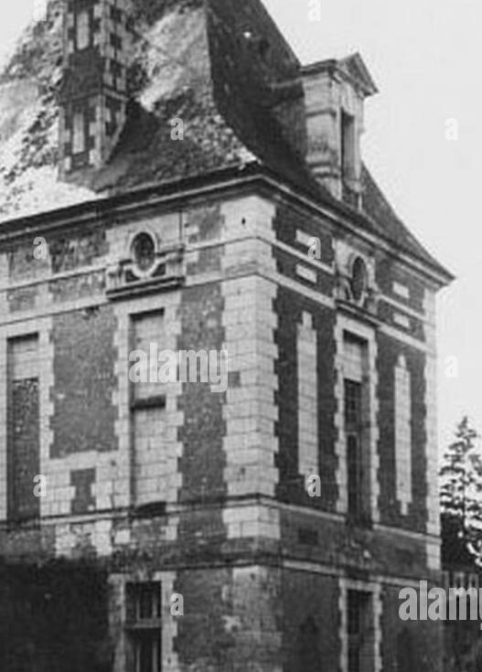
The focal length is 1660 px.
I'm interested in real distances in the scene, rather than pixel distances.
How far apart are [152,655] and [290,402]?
3.87 m

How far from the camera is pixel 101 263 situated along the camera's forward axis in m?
23.3

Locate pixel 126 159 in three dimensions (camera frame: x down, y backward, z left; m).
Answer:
(-2.52, -23.79, 1.63)

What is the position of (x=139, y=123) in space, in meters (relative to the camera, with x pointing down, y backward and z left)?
(-3.07, -24.22, 1.47)

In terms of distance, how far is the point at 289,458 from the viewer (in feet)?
73.0

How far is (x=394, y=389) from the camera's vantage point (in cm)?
2571

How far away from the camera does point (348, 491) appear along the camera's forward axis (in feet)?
79.5

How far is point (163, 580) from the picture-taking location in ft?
72.0

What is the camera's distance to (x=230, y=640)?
21.3 metres

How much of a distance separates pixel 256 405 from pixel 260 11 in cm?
840

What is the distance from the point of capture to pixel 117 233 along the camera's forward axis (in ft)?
76.0

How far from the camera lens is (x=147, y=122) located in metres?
24.1

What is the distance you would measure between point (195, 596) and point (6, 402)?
14.1 feet

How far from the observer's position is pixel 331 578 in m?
23.0

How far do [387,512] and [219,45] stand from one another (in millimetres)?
7407

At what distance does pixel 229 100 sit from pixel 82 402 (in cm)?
487

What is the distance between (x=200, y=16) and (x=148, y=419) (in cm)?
642

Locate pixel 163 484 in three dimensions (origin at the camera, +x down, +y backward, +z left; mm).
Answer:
(1992, -22285, 1045)
